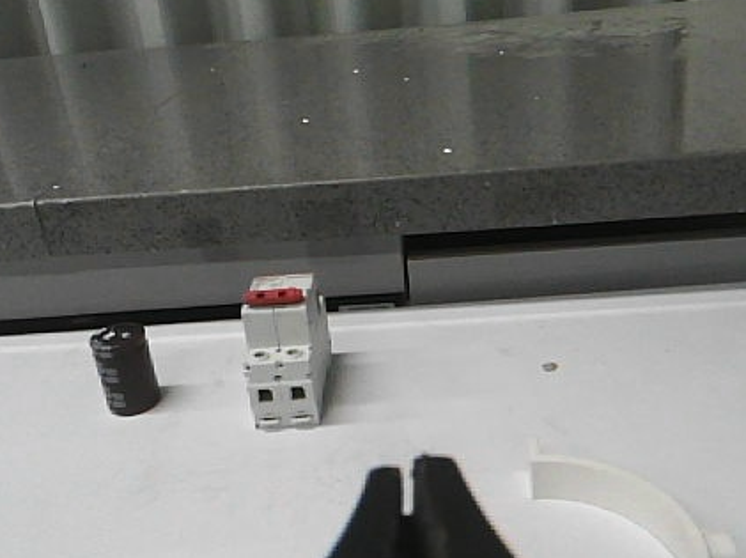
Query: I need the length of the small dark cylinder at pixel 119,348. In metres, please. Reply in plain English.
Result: Around 0.052 m long.
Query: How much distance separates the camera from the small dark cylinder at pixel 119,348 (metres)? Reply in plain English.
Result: Close to 0.482 m.
